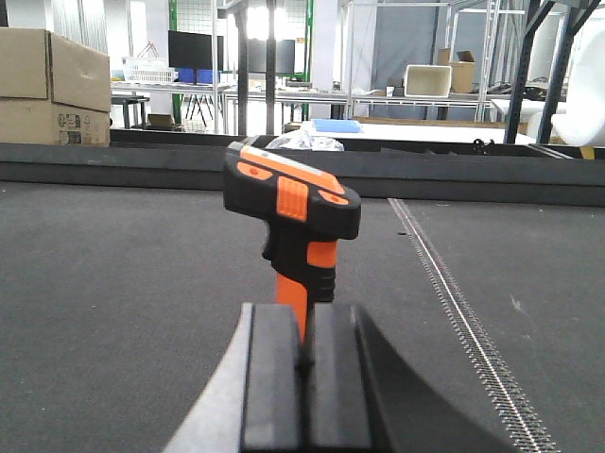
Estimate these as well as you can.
With the spot at (58, 362) as zero, what's the depth of the pale seam strip @ (462, 311), in inches?
Answer:
4.0
Can you tell how far the spot at (70, 419) is from the camera, in inches?
Answer:
12.8
If I'm looking through this camera, how far away is the scanner gun @ (292, 217), in inches?
Answer:
11.8
what's the real distance the scanner gun @ (292, 217) to the pale seam strip @ (462, 311)
(in inches)
Answer:
10.9
how far the spot at (156, 425) from the spot at (560, 188)
(in inches)
Answer:
33.3
what is distance of the spot at (491, 188) to the camera
(in inches)
Answer:
35.5
Work out how far the spot at (546, 420) is from the camera's viewpoint. (in inches)
Answer:
13.4
